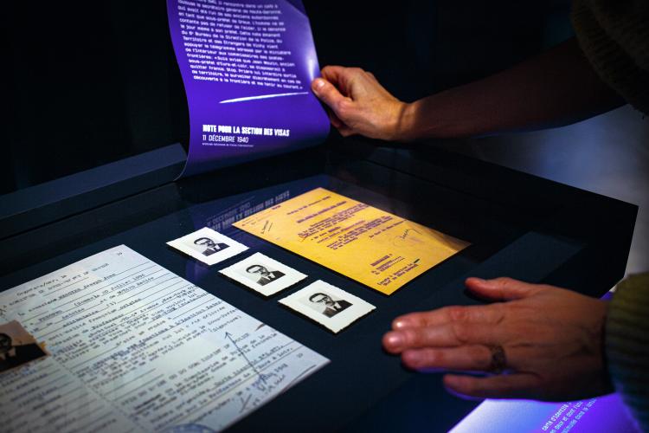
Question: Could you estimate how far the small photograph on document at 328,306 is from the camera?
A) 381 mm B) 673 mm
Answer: B

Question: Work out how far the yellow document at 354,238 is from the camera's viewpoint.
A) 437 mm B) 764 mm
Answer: B

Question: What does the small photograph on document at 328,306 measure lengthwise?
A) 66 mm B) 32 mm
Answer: A

